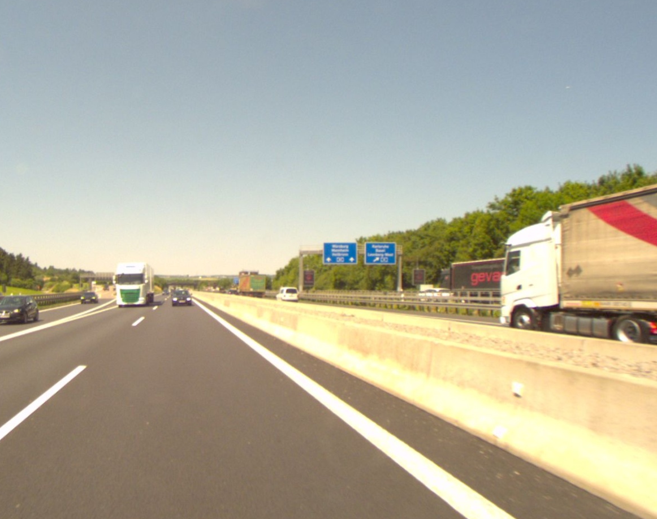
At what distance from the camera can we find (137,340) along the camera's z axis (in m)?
15.5

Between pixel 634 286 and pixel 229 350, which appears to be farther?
pixel 634 286

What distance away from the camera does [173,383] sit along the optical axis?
8.47 metres

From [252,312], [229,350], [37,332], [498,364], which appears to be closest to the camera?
[498,364]

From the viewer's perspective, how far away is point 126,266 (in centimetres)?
4212

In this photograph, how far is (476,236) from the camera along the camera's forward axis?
279 ft

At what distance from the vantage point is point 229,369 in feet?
33.1

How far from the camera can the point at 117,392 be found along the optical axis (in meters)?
7.59

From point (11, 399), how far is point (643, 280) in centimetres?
1477

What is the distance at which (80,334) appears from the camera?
17096mm

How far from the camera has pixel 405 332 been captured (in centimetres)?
1236

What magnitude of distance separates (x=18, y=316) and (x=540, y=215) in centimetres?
5361

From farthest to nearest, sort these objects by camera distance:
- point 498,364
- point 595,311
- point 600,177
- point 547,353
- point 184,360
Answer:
point 600,177 > point 595,311 > point 184,360 > point 547,353 > point 498,364

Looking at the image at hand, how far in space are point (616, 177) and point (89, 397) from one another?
6772 cm

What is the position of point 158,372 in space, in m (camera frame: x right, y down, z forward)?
(-3.34, 2.19, 9.38)

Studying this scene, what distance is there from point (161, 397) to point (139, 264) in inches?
1541

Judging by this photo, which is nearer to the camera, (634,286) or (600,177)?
(634,286)

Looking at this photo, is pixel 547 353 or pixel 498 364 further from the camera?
pixel 547 353

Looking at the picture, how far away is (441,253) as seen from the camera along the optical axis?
88330mm

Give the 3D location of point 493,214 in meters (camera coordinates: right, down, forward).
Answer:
(19.66, -5.64, 78.09)

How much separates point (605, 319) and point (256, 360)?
1042 centimetres

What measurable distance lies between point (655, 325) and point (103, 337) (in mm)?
15058

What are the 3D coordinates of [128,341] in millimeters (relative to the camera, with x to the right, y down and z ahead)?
(-6276, 2534, 14896)
